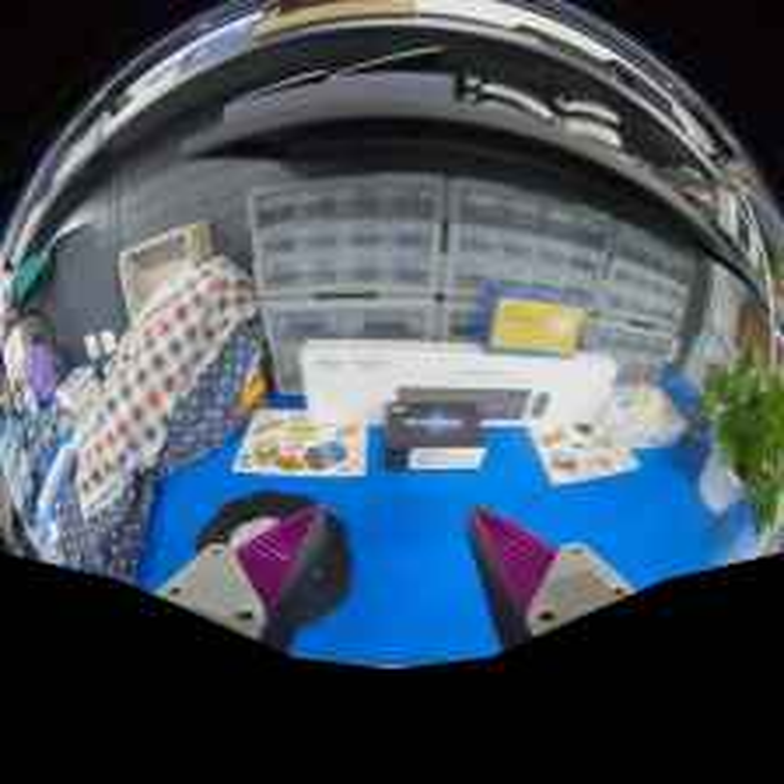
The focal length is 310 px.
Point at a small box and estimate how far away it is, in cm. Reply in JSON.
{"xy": [428, 435], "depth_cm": 42.8}
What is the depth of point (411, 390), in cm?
47.1
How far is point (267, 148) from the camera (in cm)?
32.7
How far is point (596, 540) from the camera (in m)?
0.32
